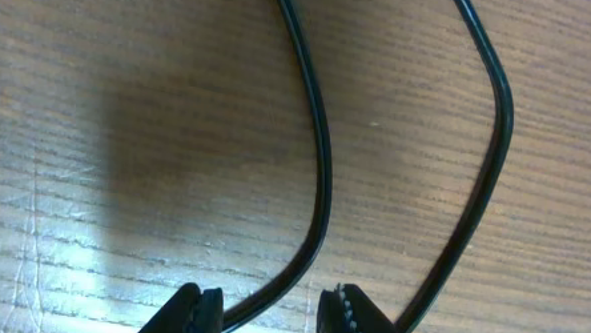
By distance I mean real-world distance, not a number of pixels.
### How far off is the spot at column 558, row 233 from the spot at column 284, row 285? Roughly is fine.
4 inches

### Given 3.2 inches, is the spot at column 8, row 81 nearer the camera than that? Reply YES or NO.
NO

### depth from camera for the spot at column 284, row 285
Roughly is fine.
6 inches

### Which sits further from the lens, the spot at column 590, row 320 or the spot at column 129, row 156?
the spot at column 590, row 320

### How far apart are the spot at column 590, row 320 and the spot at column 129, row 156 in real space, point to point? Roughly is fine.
7 inches

